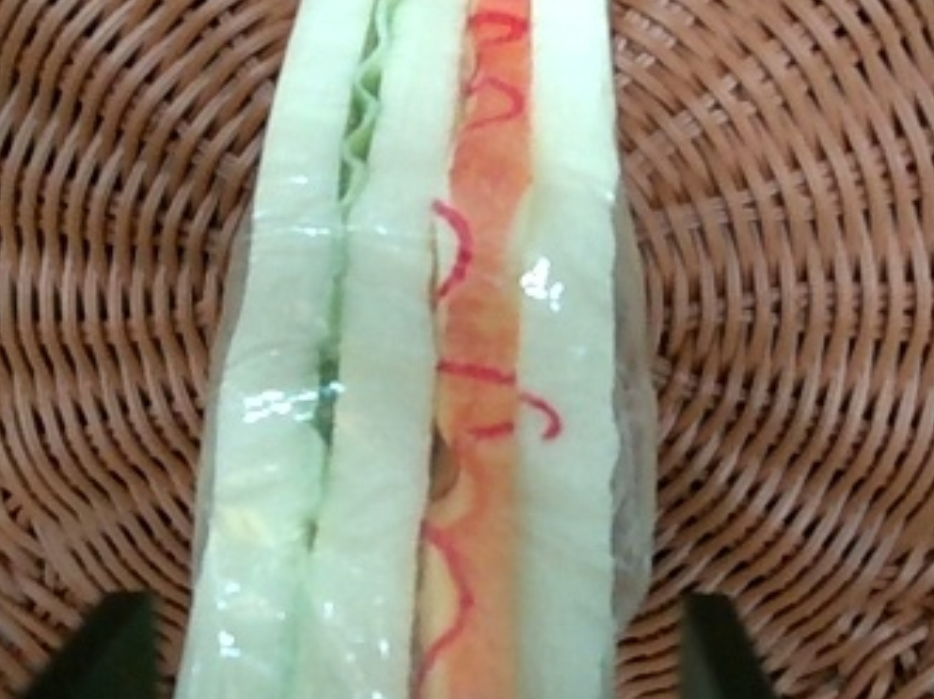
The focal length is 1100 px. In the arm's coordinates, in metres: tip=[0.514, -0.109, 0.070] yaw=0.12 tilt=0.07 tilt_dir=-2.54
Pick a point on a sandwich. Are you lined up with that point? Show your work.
Sandwich: pixel (416, 435)
Going straight down, the gripper lands at: (426, 629)
Offset right in the image ≈ 0.003 m
Offset up in the image ≈ 0.039 m
Image right, in the arm's axes = (cos(yaw), sin(yaw)) = (cos(0.12), sin(0.12)) = (0.993, 0.120)
Image up, in the arm's axes = (-sin(yaw), cos(yaw)) = (-0.120, 0.993)
Move = offset right · image right + offset up · image up = 0.003 · (0.993, 0.120) + 0.039 · (-0.120, 0.993) = (-0.002, 0.039) m
New position = tip + move = (0.514, -0.109) + (-0.002, 0.039) = (0.512, -0.070) m
Length of the move = √((-0.002)² + 0.039²) = 0.039 m
Lined up (within 0.02 m)? 0.039 ≥ 0.02, so no
